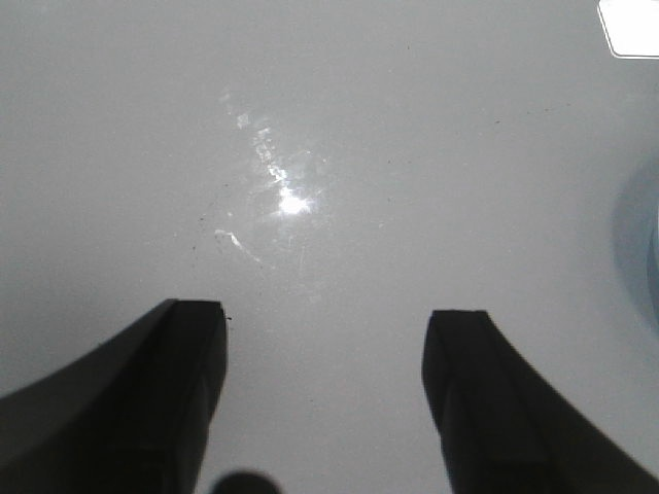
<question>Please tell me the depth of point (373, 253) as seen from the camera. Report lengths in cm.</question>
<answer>31.9 centimetres.</answer>
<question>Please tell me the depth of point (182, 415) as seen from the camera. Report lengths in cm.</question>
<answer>8.1 centimetres.</answer>
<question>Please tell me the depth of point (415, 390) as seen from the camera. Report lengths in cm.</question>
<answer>28.1 centimetres.</answer>
